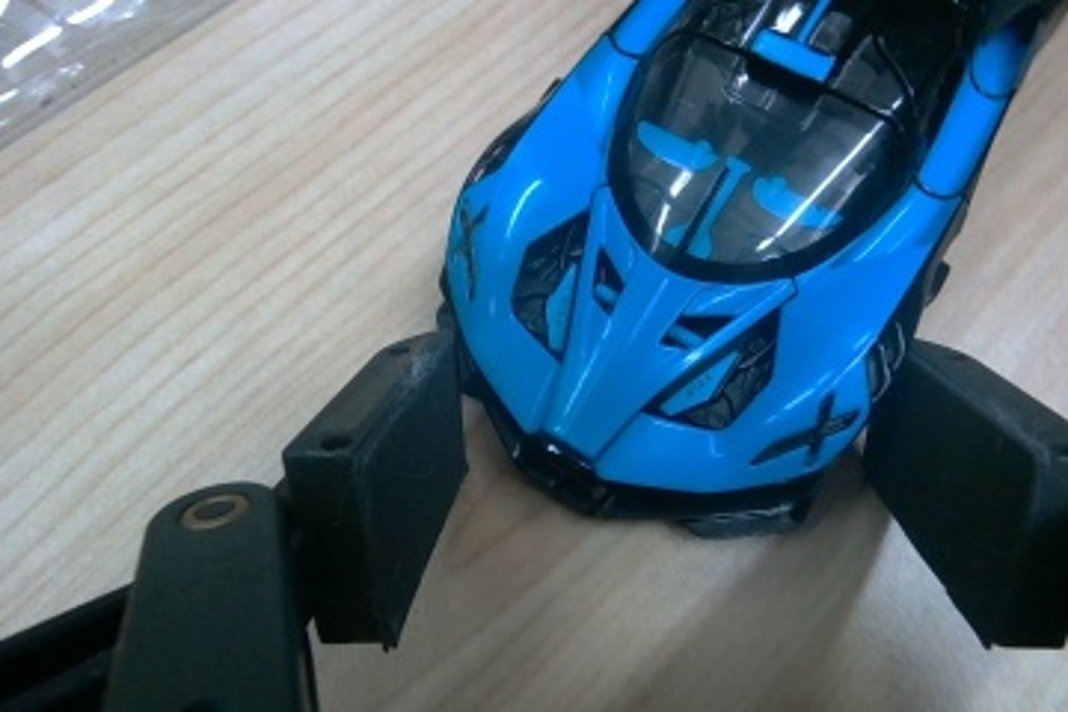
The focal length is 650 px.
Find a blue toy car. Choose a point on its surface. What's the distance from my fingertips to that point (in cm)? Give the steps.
Where the fingertips would meet: pixel (663, 399), depth ~ 11.4 cm
Blue toy car: pixel (707, 223), depth ~ 8.3 cm
Ahead = object depth - fingertip depth = 8.3 - 11.4 = -3.1 cm
Right of the fingertips ~ 0.3 cm
Down from the fingertips ~ -2.5 cm
Total distance = sqrt(ahead**2 + right**2 + down**2) = sqrt((-3.1)**2 + 0.3**2 + (-2.5)**2) = 4.0 cm
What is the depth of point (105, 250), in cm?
12.0
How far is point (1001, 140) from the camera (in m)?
0.127
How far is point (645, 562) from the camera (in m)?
0.100
